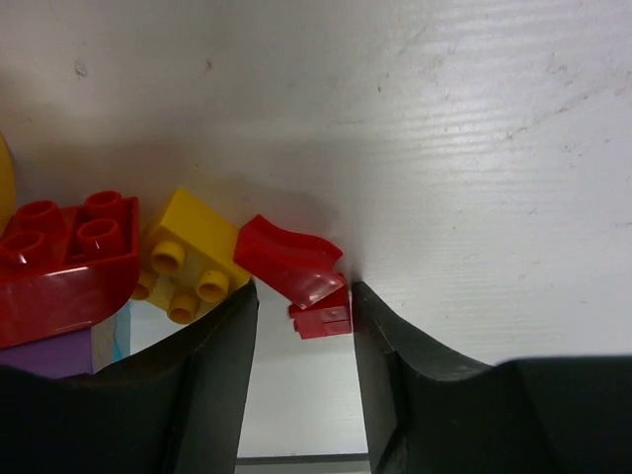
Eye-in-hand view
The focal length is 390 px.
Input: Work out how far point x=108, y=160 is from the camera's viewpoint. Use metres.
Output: About 0.113 metres.
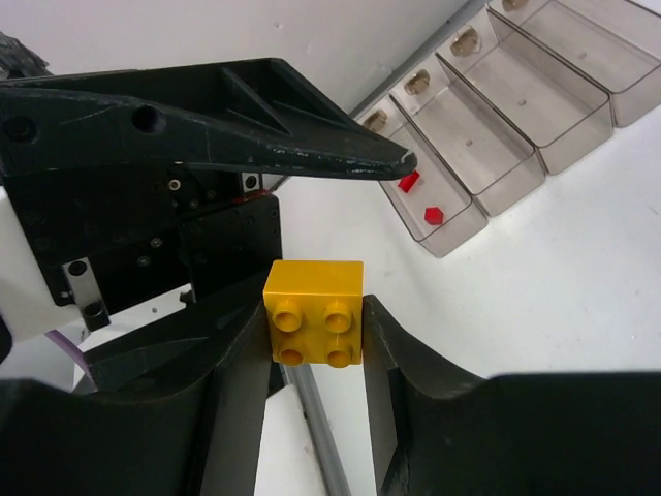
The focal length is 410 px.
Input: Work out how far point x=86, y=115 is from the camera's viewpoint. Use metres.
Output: About 0.116 metres.
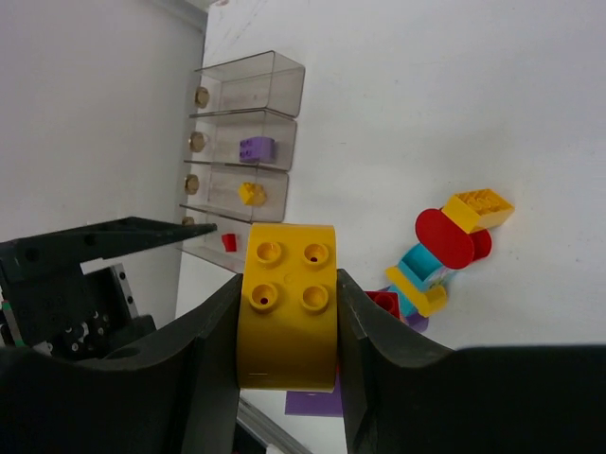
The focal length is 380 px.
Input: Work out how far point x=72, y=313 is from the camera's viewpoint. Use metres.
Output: About 0.232 metres.
